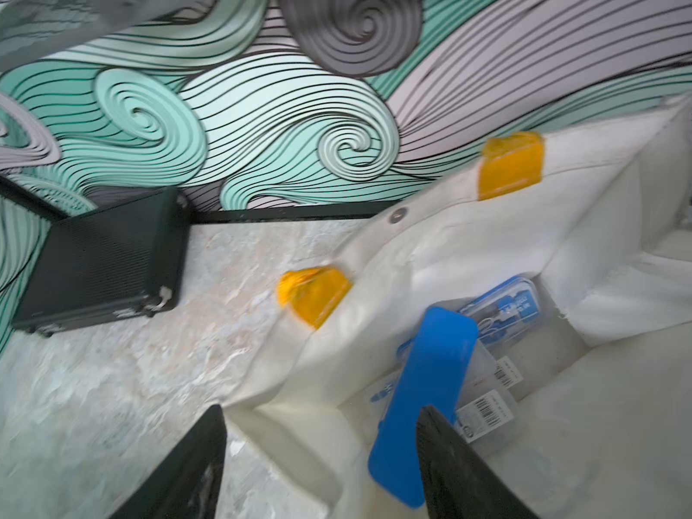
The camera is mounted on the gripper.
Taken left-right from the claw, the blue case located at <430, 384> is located 4.1 inches right.
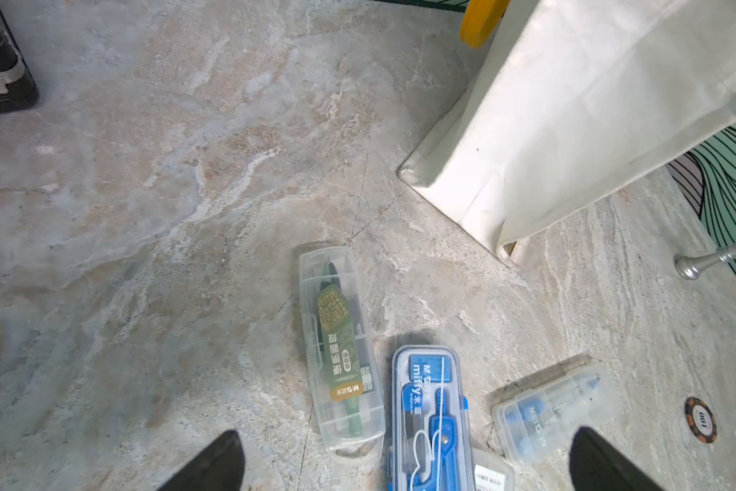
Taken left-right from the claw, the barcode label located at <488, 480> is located 2.2 inches right.
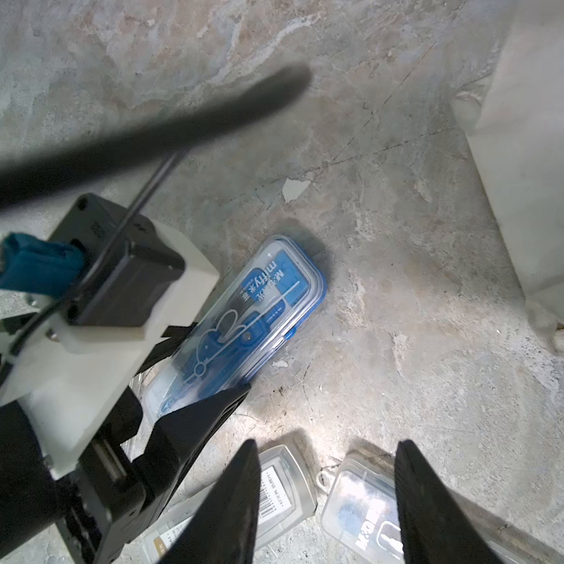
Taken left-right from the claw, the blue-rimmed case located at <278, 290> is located 1.1 inches left.
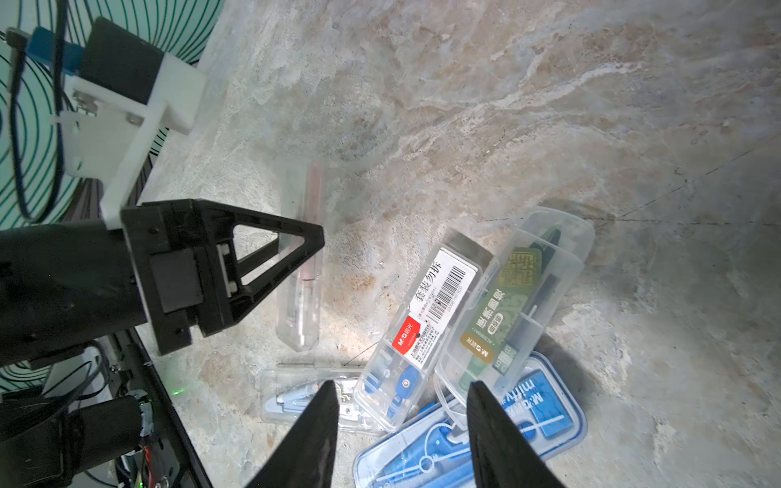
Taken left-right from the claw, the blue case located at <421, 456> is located 0.6 inches right.
